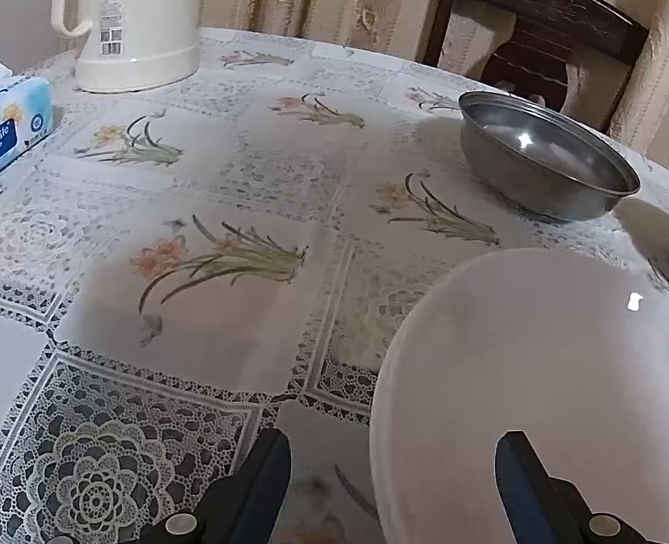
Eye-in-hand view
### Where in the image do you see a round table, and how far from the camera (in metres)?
118,298, 0.171 meters

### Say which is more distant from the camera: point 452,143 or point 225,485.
point 452,143

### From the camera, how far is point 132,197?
about 0.224 meters

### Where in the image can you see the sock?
not in frame

